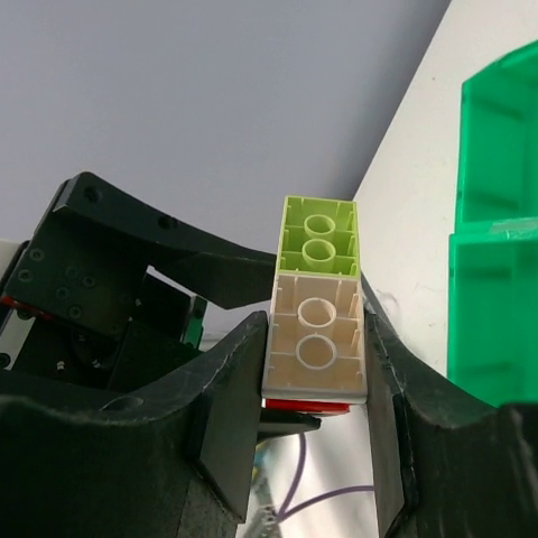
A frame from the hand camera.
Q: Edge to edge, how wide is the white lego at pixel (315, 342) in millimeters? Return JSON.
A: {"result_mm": 32}
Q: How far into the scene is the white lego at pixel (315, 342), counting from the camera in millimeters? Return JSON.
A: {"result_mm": 143}
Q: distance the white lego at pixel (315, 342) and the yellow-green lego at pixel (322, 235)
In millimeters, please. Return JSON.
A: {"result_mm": 50}
